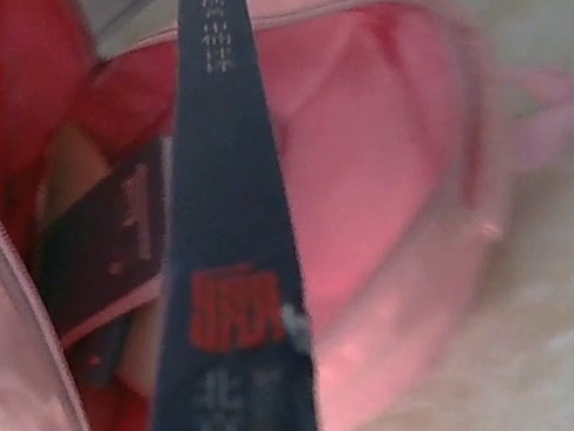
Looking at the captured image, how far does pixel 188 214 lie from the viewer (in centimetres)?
7.4

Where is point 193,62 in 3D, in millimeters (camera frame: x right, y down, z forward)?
(-14, -23, 100)

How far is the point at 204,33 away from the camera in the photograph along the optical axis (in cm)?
10.7

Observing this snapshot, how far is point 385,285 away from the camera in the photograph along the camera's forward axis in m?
0.32

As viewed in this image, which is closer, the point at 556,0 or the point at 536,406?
the point at 536,406

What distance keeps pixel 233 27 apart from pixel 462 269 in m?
0.26

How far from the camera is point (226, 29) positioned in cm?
10.7

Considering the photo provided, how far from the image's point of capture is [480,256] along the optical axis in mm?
346

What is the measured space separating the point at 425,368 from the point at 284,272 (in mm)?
315

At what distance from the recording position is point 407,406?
369 millimetres

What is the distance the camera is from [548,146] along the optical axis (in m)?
0.38

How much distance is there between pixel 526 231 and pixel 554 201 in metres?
0.02

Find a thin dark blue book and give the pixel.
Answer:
[234,387]

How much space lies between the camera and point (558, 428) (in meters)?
0.33

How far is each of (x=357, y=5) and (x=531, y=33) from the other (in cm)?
11.1

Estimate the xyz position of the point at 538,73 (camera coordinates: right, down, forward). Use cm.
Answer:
(14.2, -8.0, 39.6)
